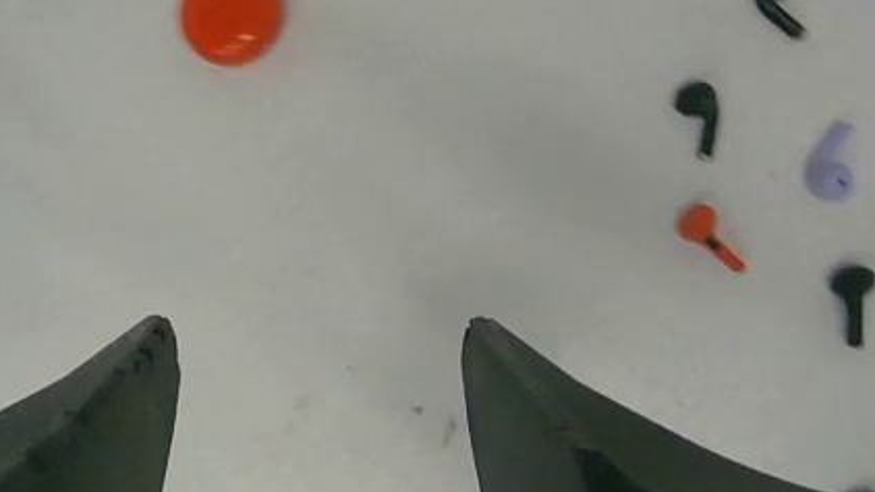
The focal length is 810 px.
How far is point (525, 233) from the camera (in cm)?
35.5
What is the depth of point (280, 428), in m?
0.38
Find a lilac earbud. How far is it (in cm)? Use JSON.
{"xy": [830, 179], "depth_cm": 32.7}
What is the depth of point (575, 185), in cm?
35.1
